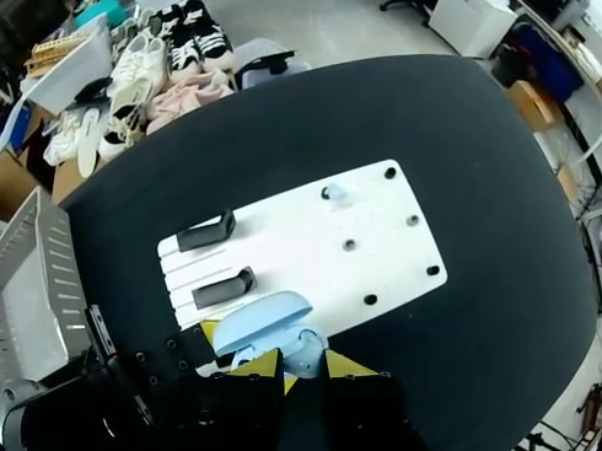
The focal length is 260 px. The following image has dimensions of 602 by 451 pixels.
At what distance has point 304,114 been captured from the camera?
1.055 feet

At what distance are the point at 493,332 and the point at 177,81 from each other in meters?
0.917

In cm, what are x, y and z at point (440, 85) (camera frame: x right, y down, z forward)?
(23.5, -24.8, 35.2)

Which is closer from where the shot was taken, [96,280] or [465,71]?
[96,280]

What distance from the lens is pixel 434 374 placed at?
238 millimetres

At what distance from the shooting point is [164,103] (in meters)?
0.562

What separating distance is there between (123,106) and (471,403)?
0.909 m

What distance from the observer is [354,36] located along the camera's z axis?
4.828ft

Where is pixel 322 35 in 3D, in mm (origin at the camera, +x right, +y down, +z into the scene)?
(145, -1356, 1467)

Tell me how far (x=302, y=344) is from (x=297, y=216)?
18.3 cm

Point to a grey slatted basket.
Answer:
(49, 278)

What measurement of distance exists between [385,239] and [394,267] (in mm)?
32

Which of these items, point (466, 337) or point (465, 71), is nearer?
point (466, 337)

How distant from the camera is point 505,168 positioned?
31.2cm

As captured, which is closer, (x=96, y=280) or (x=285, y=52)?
(x=96, y=280)

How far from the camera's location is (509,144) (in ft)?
1.072

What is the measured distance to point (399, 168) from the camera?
0.969 feet

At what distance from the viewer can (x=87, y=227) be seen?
11.11 inches
